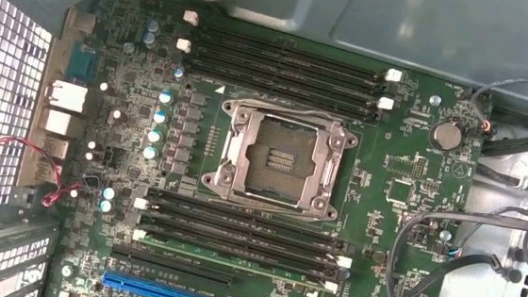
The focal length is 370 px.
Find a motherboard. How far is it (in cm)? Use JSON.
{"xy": [255, 163], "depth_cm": 27.3}
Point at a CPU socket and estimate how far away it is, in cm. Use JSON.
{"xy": [284, 152], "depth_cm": 27.4}
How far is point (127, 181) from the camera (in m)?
0.28
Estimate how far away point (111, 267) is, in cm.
27.6
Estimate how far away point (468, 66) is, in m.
0.25
